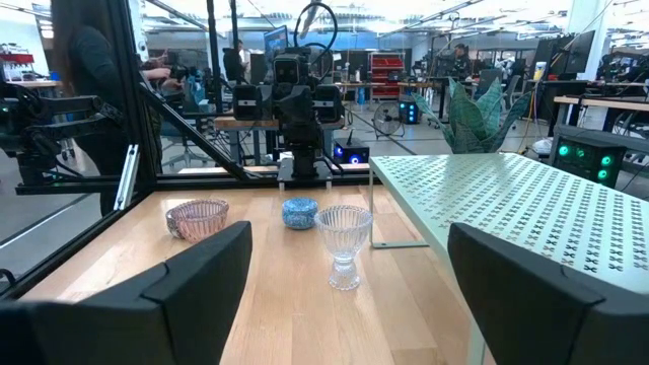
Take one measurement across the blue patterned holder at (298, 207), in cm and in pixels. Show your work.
True span ≈ 5.5 cm
Edges: (299, 198), (299, 229)
Span in the image = 229 - 198 = 31 px
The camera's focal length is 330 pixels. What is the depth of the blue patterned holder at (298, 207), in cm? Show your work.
Depth = focal length · true span / span in the image = 330 · 5.5 / 31 = 58.5 cm
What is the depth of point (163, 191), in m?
0.740
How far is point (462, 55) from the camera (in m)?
4.424
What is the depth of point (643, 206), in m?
0.290
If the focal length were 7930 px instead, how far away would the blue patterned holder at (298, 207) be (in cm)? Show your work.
Depth = focal length · true span / span in the image = 7930 · 5.5 / 31 = 1406.9 cm
